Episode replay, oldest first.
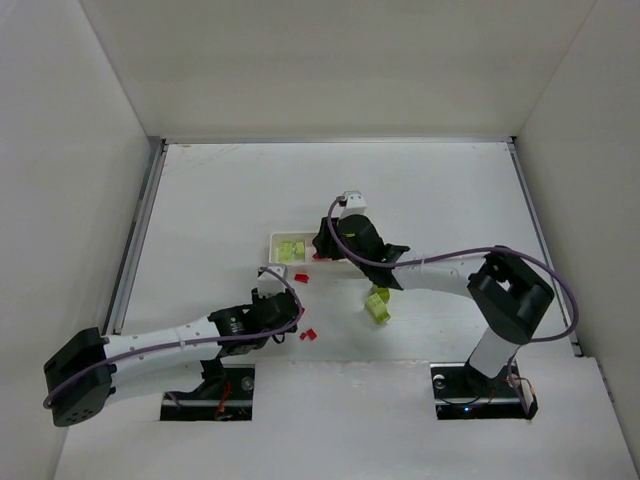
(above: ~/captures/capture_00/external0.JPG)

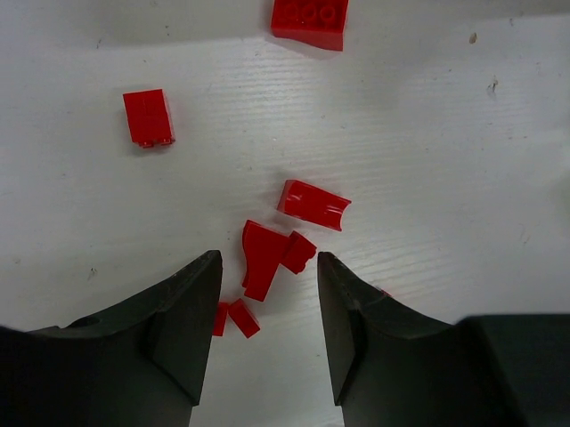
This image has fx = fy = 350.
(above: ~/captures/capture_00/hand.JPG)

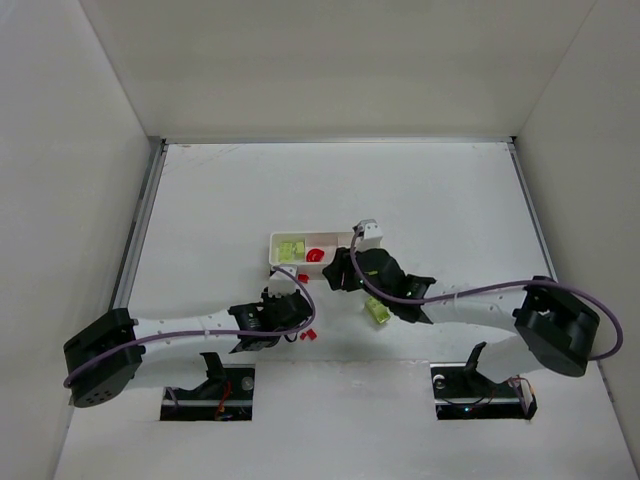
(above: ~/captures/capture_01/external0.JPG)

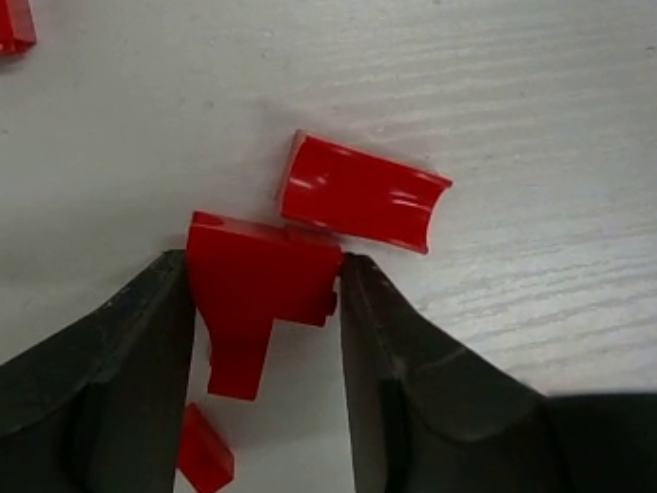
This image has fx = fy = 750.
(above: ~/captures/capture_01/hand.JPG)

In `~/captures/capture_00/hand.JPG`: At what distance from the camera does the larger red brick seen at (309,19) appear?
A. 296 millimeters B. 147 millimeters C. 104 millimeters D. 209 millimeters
B
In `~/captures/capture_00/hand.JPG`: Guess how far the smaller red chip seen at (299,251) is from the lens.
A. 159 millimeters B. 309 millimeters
A
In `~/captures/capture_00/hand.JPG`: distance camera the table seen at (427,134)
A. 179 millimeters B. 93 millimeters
A
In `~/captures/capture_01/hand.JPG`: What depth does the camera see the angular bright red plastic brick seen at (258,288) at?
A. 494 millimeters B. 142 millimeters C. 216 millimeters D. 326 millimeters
B
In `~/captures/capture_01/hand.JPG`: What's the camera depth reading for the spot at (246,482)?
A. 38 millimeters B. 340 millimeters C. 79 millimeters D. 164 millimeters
D
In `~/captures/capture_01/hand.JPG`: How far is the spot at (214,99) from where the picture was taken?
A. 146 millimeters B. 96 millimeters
A
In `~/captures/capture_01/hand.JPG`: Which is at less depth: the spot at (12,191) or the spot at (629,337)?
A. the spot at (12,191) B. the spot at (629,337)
A
